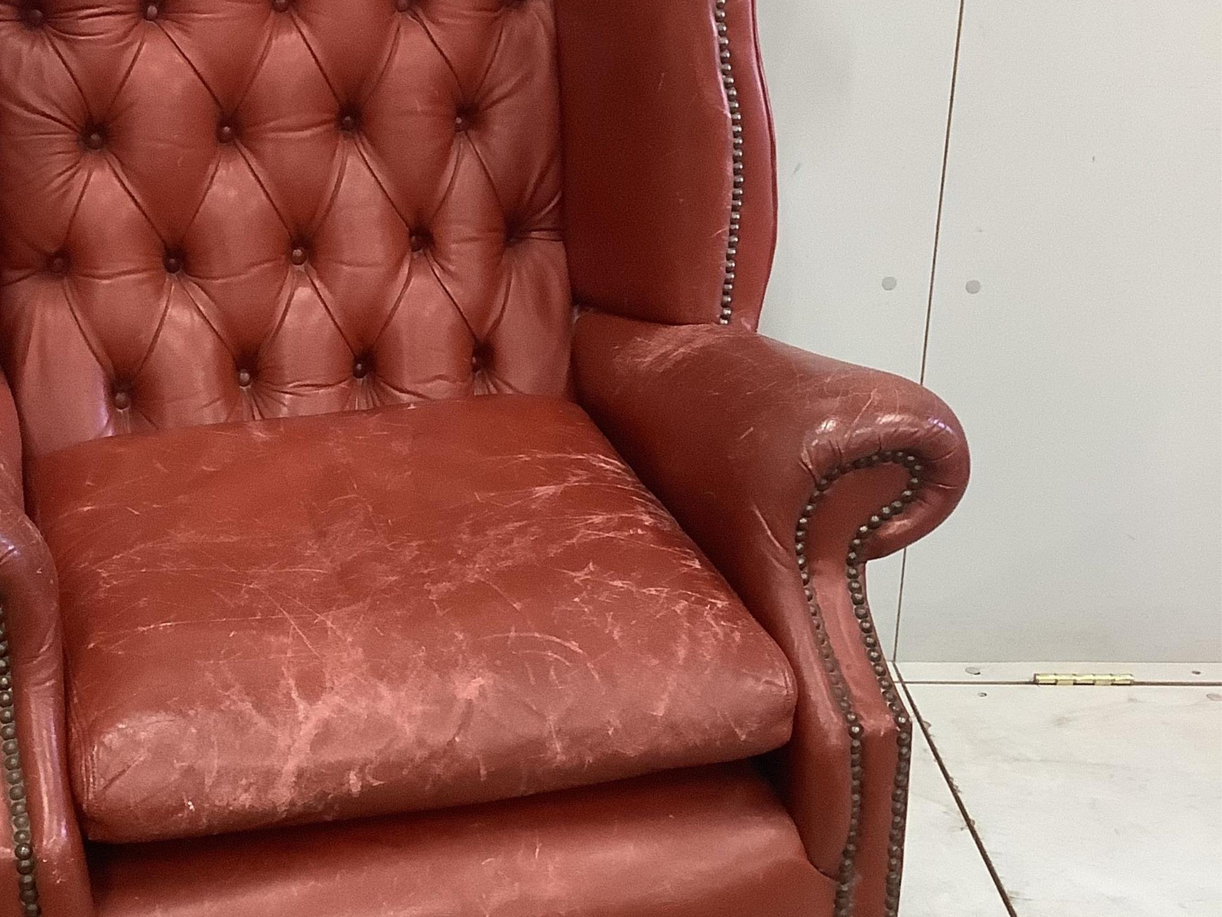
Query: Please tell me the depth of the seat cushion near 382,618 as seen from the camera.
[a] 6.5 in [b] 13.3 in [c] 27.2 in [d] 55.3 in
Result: d
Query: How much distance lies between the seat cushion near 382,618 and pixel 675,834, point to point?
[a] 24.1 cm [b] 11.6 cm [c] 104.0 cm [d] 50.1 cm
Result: a
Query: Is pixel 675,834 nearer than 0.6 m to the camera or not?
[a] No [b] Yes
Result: a
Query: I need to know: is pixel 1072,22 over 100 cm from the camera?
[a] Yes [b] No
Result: a
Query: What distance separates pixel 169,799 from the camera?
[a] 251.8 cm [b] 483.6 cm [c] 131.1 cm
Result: c
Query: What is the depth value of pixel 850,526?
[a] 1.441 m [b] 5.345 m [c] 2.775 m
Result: a
